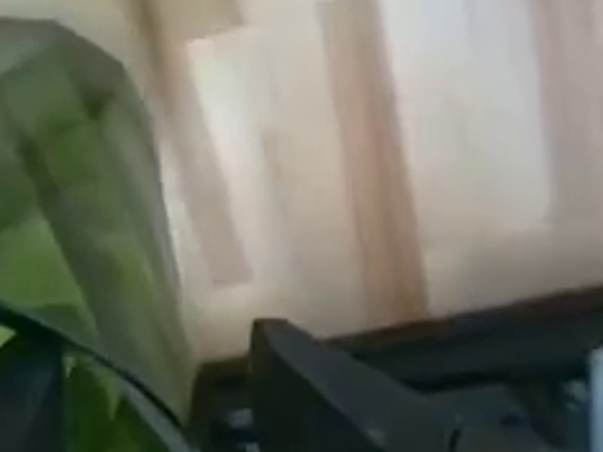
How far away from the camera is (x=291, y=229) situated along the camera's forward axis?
22.2 cm

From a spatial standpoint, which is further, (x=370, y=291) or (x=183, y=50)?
(x=370, y=291)

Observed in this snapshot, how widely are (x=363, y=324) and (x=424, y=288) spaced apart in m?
0.019

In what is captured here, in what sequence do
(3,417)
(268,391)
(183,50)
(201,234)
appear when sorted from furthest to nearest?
(201,234) > (183,50) > (268,391) > (3,417)

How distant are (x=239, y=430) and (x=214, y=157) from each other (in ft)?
0.248

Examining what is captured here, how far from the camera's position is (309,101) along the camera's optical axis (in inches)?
7.99

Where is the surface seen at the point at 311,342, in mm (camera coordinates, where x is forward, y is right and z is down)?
(101, 1, 14)

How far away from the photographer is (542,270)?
236 mm

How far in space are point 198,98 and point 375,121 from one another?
0.042 m

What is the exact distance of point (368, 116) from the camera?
0.679 feet

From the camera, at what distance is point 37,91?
146mm

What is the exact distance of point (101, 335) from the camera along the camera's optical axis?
0.318 feet

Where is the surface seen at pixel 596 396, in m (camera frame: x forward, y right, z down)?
(0.227, 0.070, 0.042)

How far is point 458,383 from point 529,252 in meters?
0.042

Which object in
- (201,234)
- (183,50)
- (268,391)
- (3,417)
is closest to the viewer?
(3,417)

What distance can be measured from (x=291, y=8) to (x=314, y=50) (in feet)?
0.037

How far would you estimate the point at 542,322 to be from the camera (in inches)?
9.17

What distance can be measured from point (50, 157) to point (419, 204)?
117 mm

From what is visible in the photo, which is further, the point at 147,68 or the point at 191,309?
the point at 191,309

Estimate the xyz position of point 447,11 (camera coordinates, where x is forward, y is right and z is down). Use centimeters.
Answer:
(19.5, 3.1, -4.7)

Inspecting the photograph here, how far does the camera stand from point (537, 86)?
208 millimetres

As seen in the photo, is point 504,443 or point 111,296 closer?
point 504,443

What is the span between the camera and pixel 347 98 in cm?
20.4
